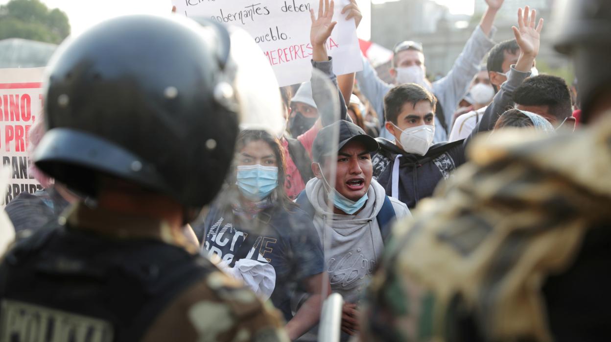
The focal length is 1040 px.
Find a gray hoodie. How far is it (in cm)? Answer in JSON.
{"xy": [350, 238], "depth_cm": 262.1}
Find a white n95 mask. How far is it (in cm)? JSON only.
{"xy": [416, 139], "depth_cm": 310.8}
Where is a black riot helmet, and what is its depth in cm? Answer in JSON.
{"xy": [143, 107], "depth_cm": 163.1}
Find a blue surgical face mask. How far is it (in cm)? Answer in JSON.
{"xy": [343, 200], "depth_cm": 269.2}
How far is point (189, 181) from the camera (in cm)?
167.0
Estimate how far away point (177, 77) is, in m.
1.650
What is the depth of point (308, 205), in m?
1.934
